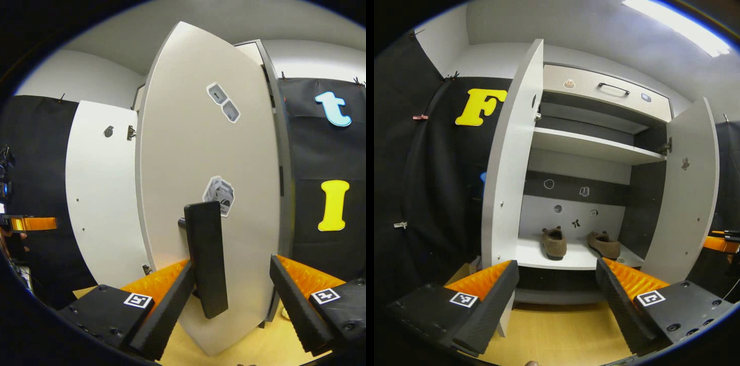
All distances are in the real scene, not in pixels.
Q1. How far from pixel [111, 107] is pixel [100, 242]?
A1. 51.5 centimetres

Q2. Is pixel [111, 107] more than 80 centimetres from where the picture was taken? Return a boolean.
A2. false

Q3. For this image, determine the depth of pixel [352, 147].
A3. 46.9 centimetres

